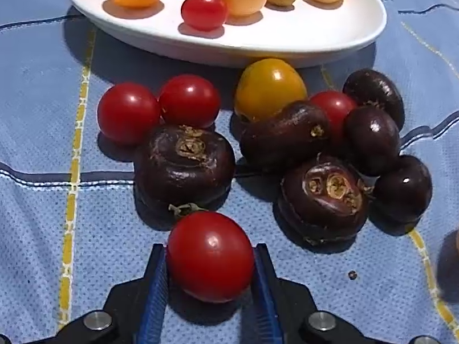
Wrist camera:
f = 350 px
What vertical direction in the picture is the dark purple fruit near 366,85 from the red tomato near 208,250, up or down?
Up
Imagine someone sliding the red tomato near 208,250 over to the dark purple fruit near 366,85. Right or left, in the image?
Right
To reach the red tomato near 208,250, which way would the white plate near 306,34 need to slide across the image, right or left?
Left
When the white plate near 306,34 is moved over to the red tomato near 208,250, does it end up farther from the camera or closer to it?
Closer
To get the white plate near 306,34 to the red tomato near 208,250, which way does it have to go in the frame: down or up?
Down
In the robot's view, is the red tomato near 208,250 wider than 0.05 m? Answer yes or no.
No
Suppose the red tomato near 208,250 doesn't move. Would the dark purple fruit near 366,85 have to travel farther from the camera or closer to the camera to reach it?
Closer
